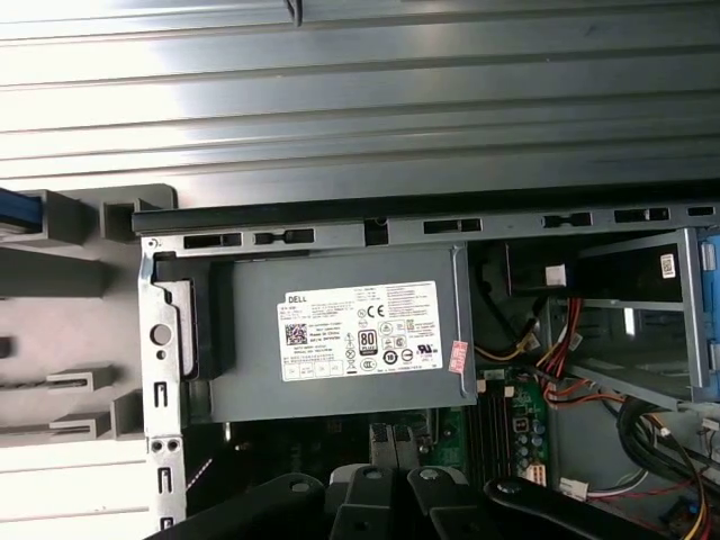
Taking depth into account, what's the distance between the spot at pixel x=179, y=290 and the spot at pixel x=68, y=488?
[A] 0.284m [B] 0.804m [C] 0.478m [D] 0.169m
A
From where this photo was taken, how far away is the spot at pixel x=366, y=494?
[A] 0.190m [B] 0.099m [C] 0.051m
B
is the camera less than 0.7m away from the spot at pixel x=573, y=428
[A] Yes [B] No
A
